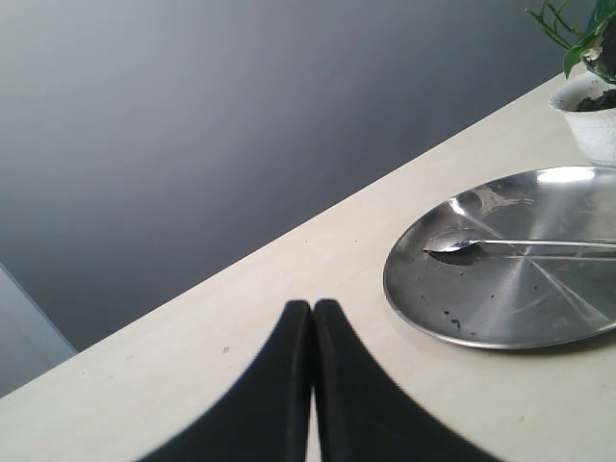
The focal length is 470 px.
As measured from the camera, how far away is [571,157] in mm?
577

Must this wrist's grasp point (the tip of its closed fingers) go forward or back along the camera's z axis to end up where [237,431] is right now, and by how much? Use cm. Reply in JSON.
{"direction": "back", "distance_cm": 5.5}

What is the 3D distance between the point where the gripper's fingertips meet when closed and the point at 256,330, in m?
0.434

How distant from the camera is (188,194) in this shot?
0.966 m

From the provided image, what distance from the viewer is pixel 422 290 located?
1.485 feet

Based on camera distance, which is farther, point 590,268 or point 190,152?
point 190,152

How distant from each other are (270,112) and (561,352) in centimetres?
73.4

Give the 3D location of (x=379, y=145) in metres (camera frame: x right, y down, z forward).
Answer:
(0.164, -0.142, 1.056)

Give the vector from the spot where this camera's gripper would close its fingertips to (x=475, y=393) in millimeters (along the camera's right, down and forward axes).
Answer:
(119, 99, 222)

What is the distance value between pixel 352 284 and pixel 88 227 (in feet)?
2.091

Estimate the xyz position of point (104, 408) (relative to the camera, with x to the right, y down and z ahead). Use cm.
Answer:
(-22.6, 22.2, 53.5)

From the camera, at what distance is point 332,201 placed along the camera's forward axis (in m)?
1.069

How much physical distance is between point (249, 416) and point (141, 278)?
1003 mm

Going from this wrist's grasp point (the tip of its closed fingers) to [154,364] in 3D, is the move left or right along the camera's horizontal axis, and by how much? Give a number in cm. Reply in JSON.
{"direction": "left", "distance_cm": 18.3}

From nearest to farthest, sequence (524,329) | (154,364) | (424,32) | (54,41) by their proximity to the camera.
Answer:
(524,329) < (154,364) < (54,41) < (424,32)

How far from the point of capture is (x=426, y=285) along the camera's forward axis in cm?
45.6

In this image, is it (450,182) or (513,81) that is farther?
(513,81)

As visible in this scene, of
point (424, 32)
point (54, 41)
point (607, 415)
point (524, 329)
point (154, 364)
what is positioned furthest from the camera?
point (424, 32)

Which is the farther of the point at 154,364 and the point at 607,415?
the point at 154,364

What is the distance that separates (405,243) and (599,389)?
242 millimetres

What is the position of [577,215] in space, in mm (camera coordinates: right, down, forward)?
(258, 5, 454)

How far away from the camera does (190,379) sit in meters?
0.512

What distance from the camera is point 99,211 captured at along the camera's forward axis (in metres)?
0.935

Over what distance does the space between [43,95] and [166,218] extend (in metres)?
0.309

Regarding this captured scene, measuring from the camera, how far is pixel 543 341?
34.0 centimetres

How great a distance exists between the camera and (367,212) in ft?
2.214

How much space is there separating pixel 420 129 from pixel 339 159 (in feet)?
0.659
